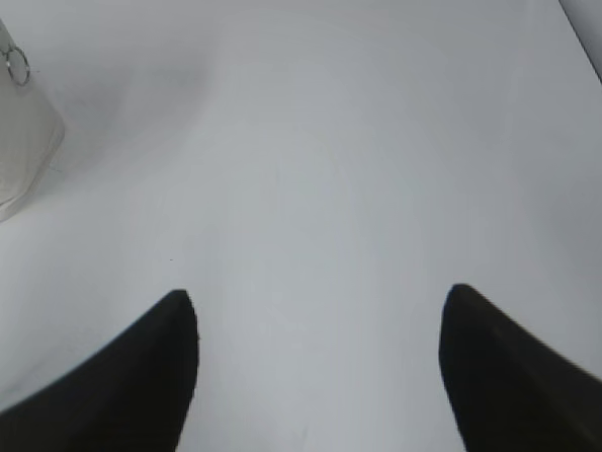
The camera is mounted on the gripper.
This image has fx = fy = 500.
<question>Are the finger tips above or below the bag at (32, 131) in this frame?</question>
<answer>below</answer>
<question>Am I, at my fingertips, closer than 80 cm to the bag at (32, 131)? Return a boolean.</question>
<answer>true</answer>
